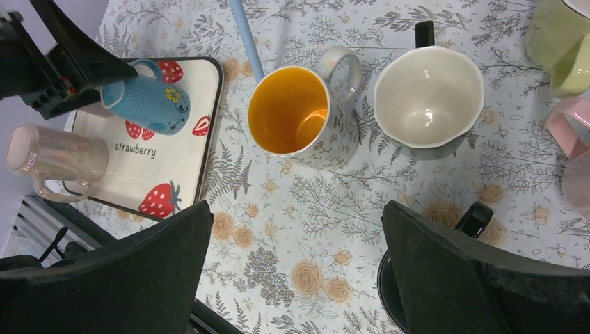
Q1. does the gripper's pointing line pass within 3cm of the handle @ <339, 53>
A1. no

Q2. How far forward must the end effector still travel before its fingertips come level with the handle @ <339, 53>?
A2. 18.1cm

Q3. how far left or right do the fingers have to go to be in line with the blue mug @ <142, 99>
A3. left 21.7cm

Q4. what's the forward distance to the blue mug @ <142, 99> from the fingertips along the approach axis
A4. 26.3cm

